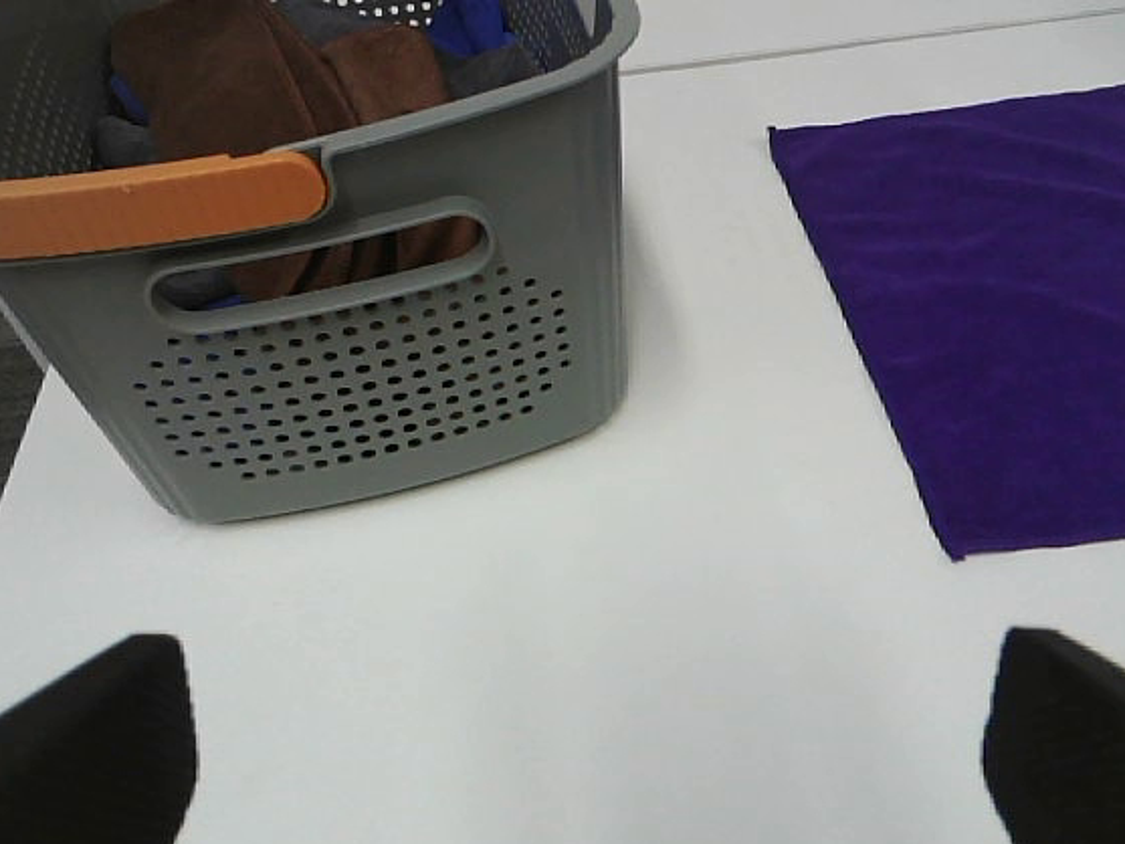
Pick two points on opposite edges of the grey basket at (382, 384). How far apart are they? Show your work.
Actual span ≈ 22.2 cm
Opposite edges: (102, 425), (618, 205)
Span in the image = √((618 - 102)² + (425 - 205)²) = 561 px
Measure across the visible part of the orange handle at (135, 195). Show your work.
Actual span ≈ 2.3 cm
Opposite edges: (133, 168), (140, 244)
Span in the image = √((140 - 133)² + (244 - 168)²) = 76 px
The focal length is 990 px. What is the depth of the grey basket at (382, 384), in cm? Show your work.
Distance from the camera = focal length × actual span / span in the image = 990 × 22.2 / 561 = 39.2 cm
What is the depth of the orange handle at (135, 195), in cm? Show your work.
Distance from the camera = focal length × actual span / span in the image = 990 × 2.3 / 76 = 30.0 cm
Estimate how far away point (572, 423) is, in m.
0.466
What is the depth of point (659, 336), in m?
0.521
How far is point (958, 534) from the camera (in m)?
0.424
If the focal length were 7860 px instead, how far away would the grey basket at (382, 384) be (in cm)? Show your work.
Distance from the camera = focal length × actual span / span in the image = 7860 × 22.2 / 561 = 311.0 cm
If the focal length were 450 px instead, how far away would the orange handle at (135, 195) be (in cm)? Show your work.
Distance from the camera = focal length × actual span / span in the image = 450 × 2.3 / 76 = 13.6 cm
